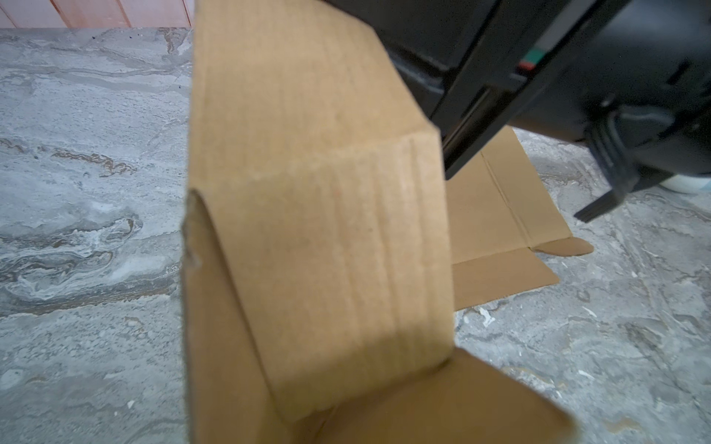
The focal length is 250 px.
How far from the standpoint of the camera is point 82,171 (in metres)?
0.22

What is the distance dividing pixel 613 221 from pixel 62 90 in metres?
0.61

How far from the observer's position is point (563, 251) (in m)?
0.25

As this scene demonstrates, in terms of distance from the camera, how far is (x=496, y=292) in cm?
21.8

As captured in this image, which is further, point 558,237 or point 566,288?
point 558,237

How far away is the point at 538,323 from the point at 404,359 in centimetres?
21.8

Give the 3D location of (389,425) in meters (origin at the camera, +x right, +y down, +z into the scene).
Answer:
(0.008, 0.034, 0.046)

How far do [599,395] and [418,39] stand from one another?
0.886 ft

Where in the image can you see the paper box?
[315,238]

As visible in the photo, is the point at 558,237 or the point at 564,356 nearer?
the point at 564,356

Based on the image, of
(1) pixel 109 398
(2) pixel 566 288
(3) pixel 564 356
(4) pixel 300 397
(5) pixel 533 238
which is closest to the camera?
(4) pixel 300 397

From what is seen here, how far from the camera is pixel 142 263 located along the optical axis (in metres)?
0.19

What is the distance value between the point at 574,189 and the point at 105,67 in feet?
1.84

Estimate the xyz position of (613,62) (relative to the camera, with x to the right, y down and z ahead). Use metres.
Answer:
(0.078, -0.046, 0.074)

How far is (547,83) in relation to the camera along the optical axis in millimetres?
78

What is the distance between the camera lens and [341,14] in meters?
0.07

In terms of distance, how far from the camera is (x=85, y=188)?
0.21 metres

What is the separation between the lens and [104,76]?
0.27 meters
